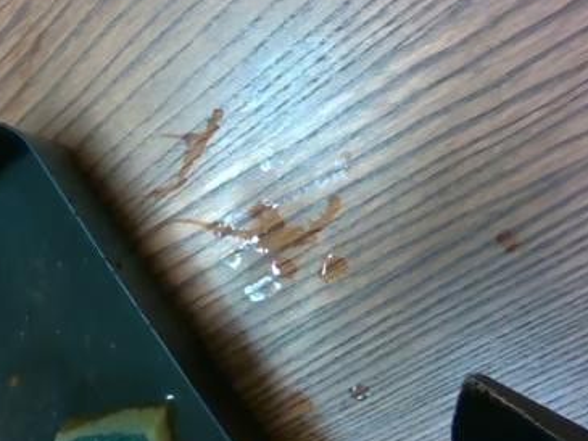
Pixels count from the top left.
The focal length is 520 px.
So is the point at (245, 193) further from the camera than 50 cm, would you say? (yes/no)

No

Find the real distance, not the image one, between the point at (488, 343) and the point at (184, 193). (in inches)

5.4 in

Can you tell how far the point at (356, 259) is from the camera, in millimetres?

223 mm

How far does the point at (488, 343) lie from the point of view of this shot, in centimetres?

22.1 cm

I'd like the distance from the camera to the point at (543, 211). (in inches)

8.4 in

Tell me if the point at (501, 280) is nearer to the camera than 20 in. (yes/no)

Yes

